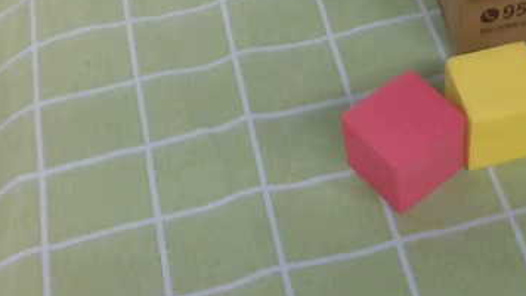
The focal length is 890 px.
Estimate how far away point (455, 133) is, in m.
0.38
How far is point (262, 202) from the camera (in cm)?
40.4
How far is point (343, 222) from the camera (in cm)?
39.3
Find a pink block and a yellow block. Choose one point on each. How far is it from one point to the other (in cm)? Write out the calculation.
Pink block: pixel (404, 135), depth ≈ 37.2 cm
Yellow block: pixel (495, 85), depth ≈ 38.3 cm
Difference in the image plane ≈ 4.6 cm
Depth difference = 38.3 − 37.2 = 1.1 cm
Distance = √(difference in the image plane² + depth difference²) = √(4.6² + 1.1²) = 4.7 cm
